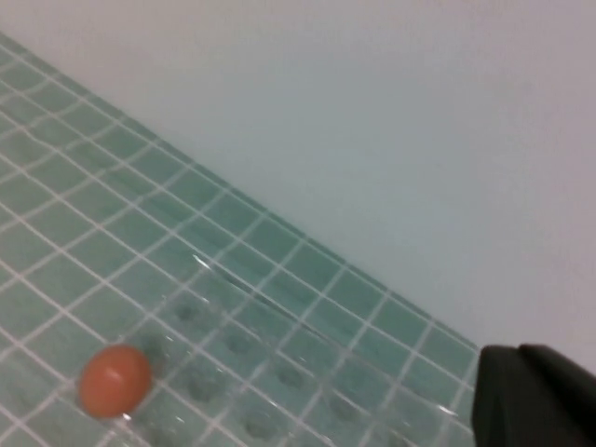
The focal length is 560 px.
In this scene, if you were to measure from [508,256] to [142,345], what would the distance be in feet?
0.930

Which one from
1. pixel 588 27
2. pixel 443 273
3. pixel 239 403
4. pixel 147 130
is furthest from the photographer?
pixel 147 130

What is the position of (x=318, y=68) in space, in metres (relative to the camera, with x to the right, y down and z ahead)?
(0.016, -0.125, 0.423)

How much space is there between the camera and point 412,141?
416 mm

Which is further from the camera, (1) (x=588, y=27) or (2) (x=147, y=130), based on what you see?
(2) (x=147, y=130)

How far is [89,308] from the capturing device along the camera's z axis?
0.426 m

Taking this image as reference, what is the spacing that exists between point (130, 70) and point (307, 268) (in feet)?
0.848

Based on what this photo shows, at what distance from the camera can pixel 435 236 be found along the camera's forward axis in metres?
0.459

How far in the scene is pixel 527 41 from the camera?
13.09 inches

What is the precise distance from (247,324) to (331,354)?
71 mm

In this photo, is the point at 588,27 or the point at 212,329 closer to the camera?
the point at 588,27

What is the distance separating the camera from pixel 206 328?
1.444 feet

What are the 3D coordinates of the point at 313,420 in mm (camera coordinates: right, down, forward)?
(12, 134, 411)

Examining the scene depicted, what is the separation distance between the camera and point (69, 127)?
0.552 meters

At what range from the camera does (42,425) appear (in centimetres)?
36.0

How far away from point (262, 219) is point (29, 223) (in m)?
0.199

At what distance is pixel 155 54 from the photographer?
51.7cm
